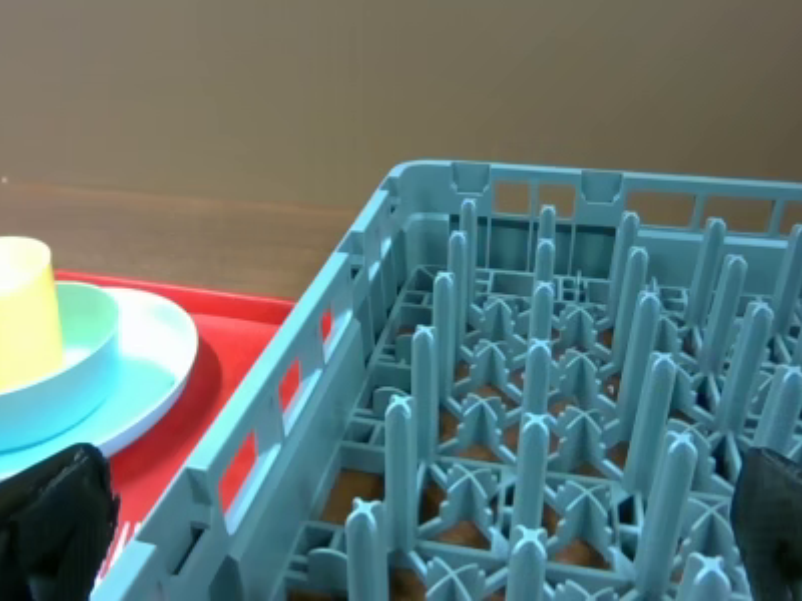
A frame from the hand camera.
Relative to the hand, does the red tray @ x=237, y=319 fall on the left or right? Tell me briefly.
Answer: Left, I think.
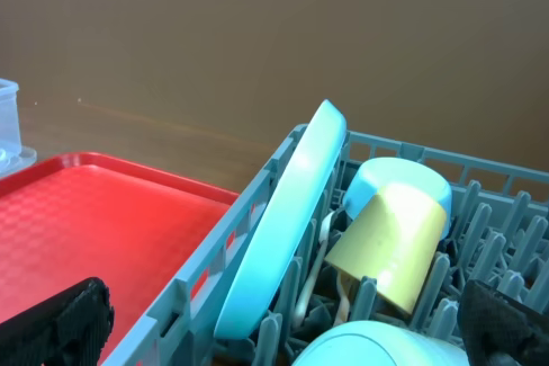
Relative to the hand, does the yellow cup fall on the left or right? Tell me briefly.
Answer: Right, I think.
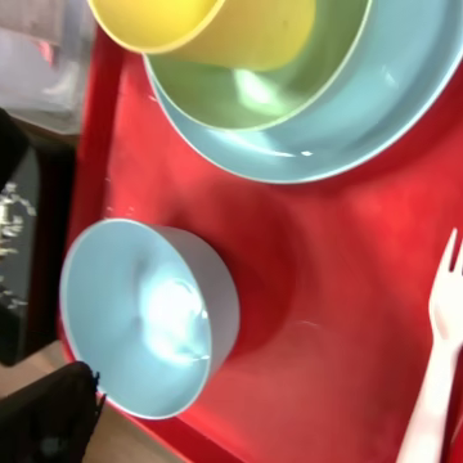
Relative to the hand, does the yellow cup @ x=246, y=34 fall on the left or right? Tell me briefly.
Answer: Left, I think.
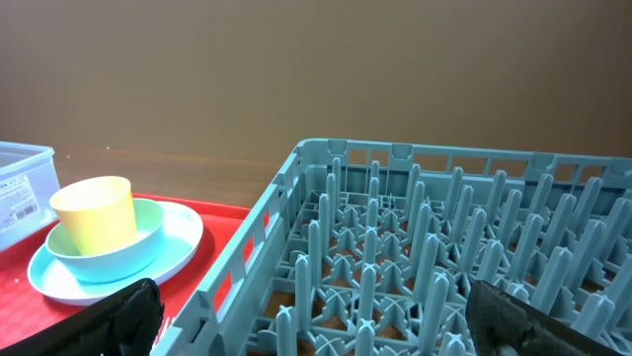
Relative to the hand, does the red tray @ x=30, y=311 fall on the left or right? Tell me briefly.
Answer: Left, I think.
